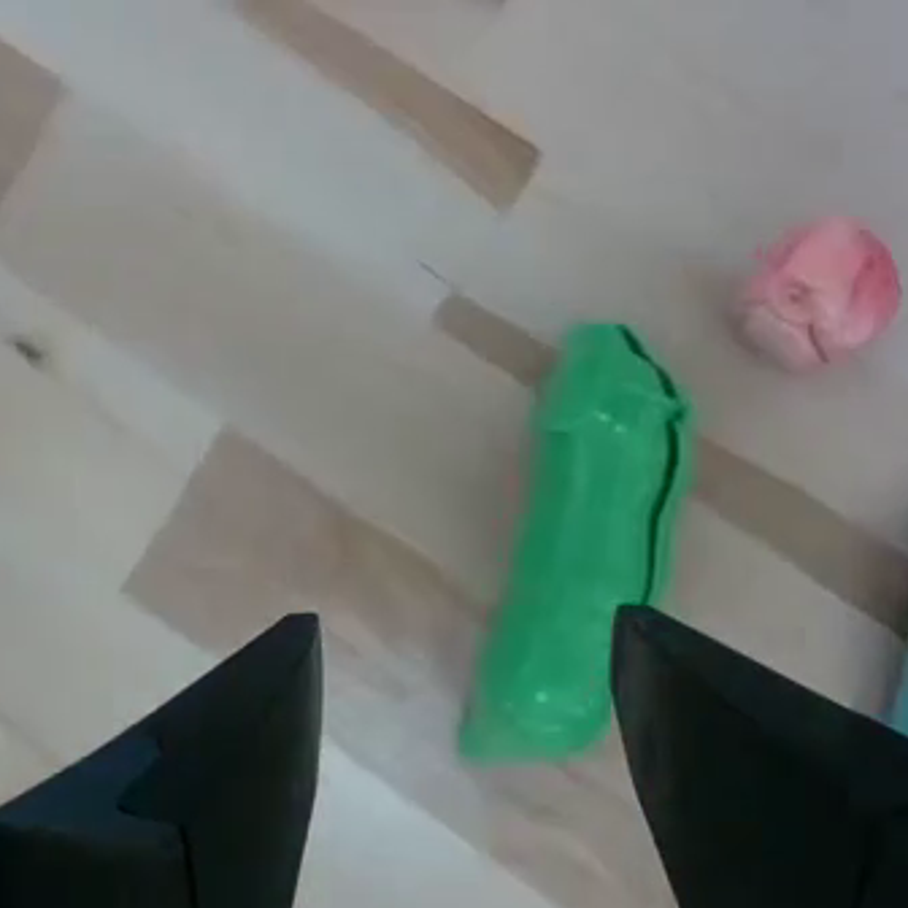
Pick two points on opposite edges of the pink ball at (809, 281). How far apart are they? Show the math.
True size ≈ 2.4 cm
Edges: (786, 235), (844, 351)
Apparent size = √((844 - 786)² + (351 - 235)²) = 130 px
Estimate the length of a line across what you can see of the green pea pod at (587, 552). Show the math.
True size ≈ 8.5 cm
Edges: (540, 759), (637, 337)
Apparent size = √((637 - 540)² + (759 - 337)²) = 433 px
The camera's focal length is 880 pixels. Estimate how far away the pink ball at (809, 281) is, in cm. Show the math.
Depth = focal length × true size / apparent size = 880 × 2.4 / 130 = 16.2 cm
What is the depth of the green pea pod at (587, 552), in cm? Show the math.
Depth = focal length × true size / apparent size = 880 × 8.5 / 433 = 17.3 cm
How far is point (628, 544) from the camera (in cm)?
16.3
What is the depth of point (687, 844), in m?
0.085
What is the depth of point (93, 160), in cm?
20.1
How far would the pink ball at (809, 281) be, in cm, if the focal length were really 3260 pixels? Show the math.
Depth = focal length × true size / apparent size = 3260 × 2.4 / 130 = 60.2 cm
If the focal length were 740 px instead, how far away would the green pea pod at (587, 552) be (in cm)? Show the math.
Depth = focal length × true size / apparent size = 740 × 8.5 / 433 = 14.5 cm
